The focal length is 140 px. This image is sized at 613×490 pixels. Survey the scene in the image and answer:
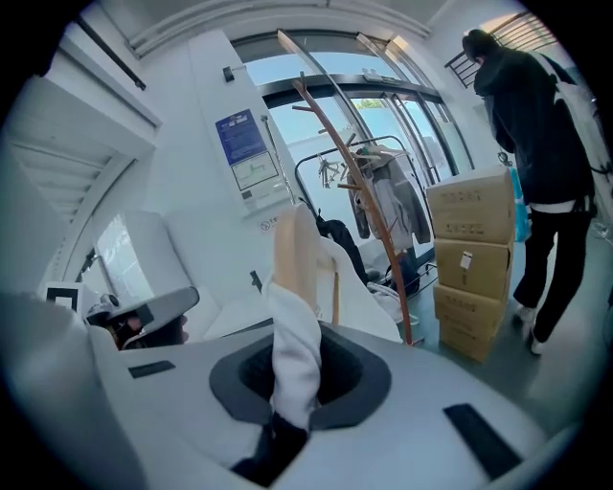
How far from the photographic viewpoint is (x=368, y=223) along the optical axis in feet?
4.085

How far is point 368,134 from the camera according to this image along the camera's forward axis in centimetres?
126.1

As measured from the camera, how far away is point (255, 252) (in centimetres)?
101.2

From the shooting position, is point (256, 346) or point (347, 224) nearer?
point (256, 346)

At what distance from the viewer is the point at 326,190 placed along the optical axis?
1.284m

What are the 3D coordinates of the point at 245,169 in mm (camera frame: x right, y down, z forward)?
(-435, -552, 913)

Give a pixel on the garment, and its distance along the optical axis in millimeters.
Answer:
(296, 354), 74 millimeters

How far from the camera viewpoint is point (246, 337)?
7.6 centimetres

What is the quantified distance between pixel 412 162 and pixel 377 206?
1.938ft

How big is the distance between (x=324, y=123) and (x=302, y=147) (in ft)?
3.225

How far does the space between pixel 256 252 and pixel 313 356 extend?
1.008 meters

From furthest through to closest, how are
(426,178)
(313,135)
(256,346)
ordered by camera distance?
(426,178)
(313,135)
(256,346)

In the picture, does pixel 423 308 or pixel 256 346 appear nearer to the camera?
pixel 256 346

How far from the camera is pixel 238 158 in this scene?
0.895 meters

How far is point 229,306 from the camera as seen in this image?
95.5 cm

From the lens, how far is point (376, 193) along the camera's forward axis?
3.367 feet

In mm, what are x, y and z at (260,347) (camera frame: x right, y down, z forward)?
(-25, 54, 67)

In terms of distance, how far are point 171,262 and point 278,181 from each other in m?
0.970
